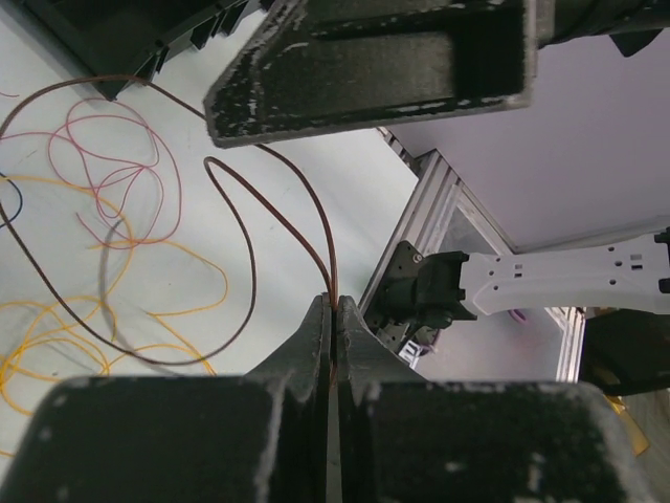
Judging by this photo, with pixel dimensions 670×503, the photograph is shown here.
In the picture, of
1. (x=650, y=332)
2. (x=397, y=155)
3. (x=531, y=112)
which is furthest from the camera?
(x=650, y=332)

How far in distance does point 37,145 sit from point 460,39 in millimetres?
425

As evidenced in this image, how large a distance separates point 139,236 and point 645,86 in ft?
2.145

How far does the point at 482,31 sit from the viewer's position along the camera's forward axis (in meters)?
0.102

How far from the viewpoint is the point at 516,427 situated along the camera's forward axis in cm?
3.2

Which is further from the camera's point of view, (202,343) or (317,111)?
(202,343)

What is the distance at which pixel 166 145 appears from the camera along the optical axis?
0.459 meters

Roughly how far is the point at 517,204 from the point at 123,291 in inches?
26.76

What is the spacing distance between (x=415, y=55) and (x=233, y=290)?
0.404 metres

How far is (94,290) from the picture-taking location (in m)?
0.387

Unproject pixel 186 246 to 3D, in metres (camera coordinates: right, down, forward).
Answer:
(-0.167, -0.009, 0.449)

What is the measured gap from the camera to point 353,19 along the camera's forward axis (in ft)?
0.329

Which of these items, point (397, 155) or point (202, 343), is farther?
point (397, 155)

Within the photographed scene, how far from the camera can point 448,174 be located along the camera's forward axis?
0.769 metres

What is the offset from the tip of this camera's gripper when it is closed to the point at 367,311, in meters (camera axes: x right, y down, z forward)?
(0.043, 0.062, 0.426)

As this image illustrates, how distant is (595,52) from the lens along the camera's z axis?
531mm

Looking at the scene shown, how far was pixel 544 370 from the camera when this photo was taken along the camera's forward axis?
0.829 m

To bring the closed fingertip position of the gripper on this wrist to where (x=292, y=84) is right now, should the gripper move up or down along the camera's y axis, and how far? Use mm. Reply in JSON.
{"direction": "up", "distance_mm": 60}

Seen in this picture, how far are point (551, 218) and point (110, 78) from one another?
2.397 feet

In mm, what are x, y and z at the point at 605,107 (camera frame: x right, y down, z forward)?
(379, -209, 575)

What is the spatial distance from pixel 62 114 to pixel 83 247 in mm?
136

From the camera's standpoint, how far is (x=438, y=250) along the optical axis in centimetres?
70.2

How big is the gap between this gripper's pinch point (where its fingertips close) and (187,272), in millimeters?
336

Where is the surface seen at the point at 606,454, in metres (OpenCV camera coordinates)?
(0.020, 0.015, 0.031)

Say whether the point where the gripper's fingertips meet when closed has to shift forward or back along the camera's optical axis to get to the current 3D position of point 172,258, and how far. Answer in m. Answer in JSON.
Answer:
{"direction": "forward", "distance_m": 0.288}

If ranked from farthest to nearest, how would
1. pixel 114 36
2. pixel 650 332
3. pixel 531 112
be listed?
pixel 650 332
pixel 531 112
pixel 114 36

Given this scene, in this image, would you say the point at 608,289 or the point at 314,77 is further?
the point at 608,289
